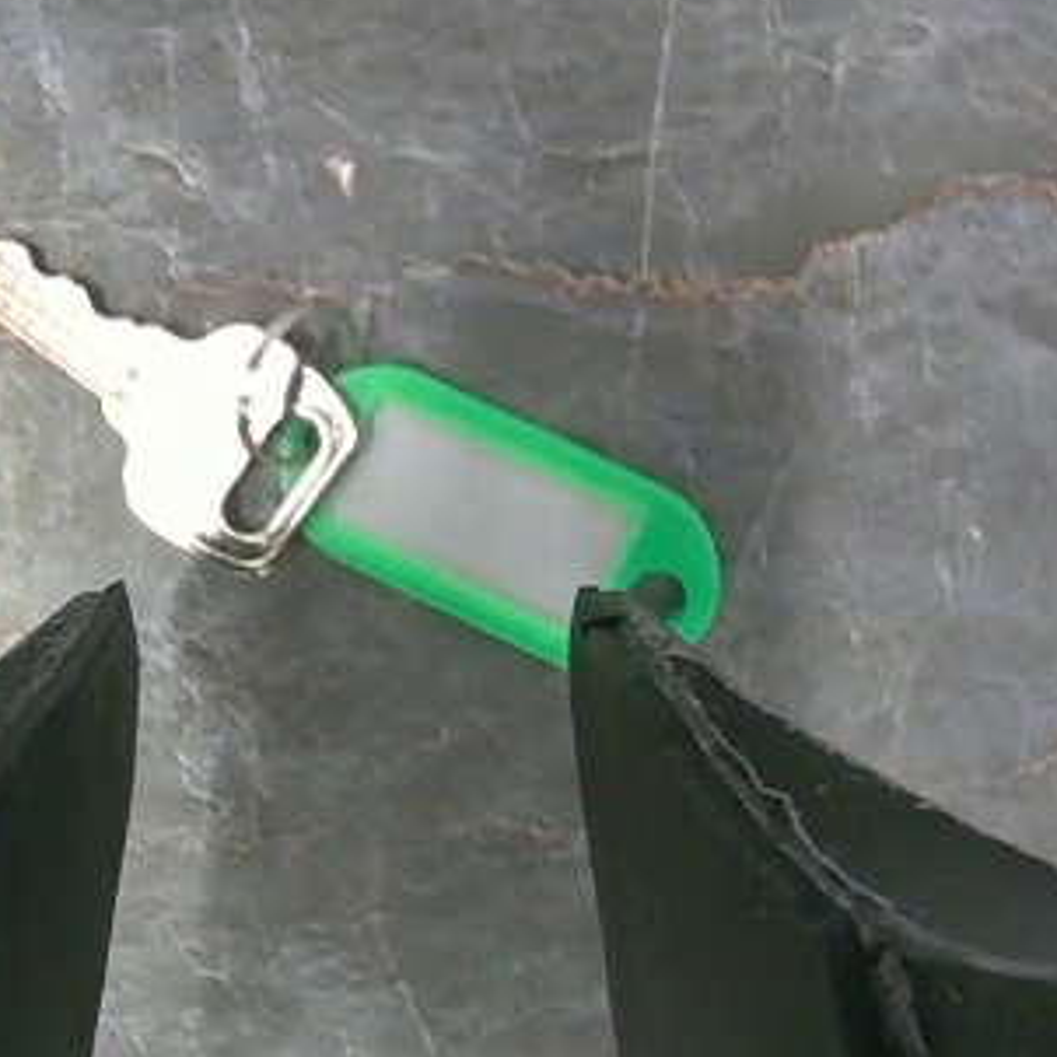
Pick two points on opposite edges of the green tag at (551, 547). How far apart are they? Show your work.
True size ≈ 4.1 cm
Endpoints: (358, 455), (709, 622)
Size in pixels = √((709 - 358)² + (622 - 455)²) = 389 px
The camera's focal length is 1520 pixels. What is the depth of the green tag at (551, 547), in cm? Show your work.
Distance from the camera = focal length · true size / size in pixels = 1520 · 4.1 / 389 = 16.0 cm
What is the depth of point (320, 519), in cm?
16.4
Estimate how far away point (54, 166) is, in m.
0.163
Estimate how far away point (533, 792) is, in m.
0.165
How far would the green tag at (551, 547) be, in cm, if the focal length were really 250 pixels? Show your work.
Distance from the camera = focal length · true size / size in pixels = 250 · 4.1 / 389 = 2.6 cm
